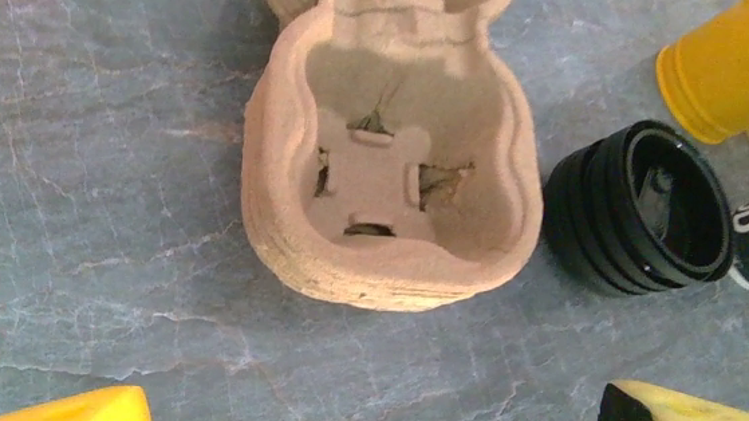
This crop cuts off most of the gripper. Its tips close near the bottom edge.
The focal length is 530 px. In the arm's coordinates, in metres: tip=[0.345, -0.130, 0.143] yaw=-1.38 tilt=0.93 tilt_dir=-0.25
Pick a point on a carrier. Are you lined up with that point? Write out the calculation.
Carrier: pixel (385, 161)
Where the gripper would land if it went straight down: (207, 414)
Error right in the picture ≈ 0.055 m
Error up in the picture ≈ 0.102 m
Picture right, in the arm's axes = (cos(yaw), sin(yaw)) = (cos(-1.38), sin(-1.38)) = (0.190, -0.982)
Picture up, in the arm's axes = (-sin(yaw), cos(yaw)) = (0.982, 0.190)
Move = error right × picture right + error up × picture up = 0.055 × (0.190, -0.982) + 0.102 × (0.982, 0.190) = (0.111, -0.035) m
Goal = tip + move = (0.345, -0.130) + (0.111, -0.035) = (0.456, -0.165) m
Distance to move = √(0.111² + (-0.035)²) = 0.116 m
Lined up (within 0.02 m)? 0.116 ≥ 0.02, so no
